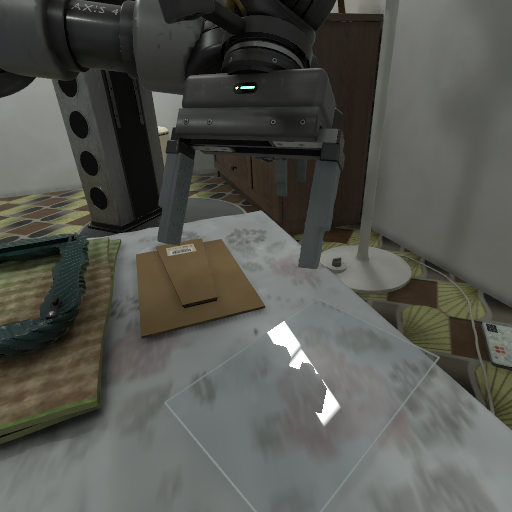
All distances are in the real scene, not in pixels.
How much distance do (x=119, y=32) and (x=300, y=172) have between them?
0.53 m

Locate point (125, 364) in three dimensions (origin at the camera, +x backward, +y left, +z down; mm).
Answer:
(-233, 92, 77)

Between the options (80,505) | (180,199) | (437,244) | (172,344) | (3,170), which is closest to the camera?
(80,505)

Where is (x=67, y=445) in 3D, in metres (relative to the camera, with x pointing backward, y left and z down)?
(-0.181, 0.103, 0.104)

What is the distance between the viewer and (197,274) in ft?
1.07

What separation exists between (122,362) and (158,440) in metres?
0.07

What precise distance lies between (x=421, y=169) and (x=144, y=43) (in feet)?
3.63

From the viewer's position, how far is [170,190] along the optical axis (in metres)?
0.27

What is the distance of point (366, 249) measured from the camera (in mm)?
1116

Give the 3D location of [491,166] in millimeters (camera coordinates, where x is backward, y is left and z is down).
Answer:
(-914, -653, -248)

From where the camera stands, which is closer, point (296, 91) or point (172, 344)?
point (296, 91)

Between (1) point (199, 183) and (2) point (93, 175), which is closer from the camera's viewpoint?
(2) point (93, 175)

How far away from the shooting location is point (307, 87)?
21.6 centimetres

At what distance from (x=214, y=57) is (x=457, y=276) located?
1.10m

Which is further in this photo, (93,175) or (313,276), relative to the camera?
(93,175)

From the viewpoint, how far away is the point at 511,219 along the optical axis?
0.89m

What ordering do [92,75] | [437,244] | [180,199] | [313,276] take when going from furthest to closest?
1. [437,244]
2. [92,75]
3. [313,276]
4. [180,199]

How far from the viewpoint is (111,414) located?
196 millimetres

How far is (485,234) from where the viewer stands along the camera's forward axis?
968 millimetres

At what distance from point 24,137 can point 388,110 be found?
2162 millimetres

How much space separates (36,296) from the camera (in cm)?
29.7

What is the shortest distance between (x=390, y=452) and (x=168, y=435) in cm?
11.9

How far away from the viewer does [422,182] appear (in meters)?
1.15
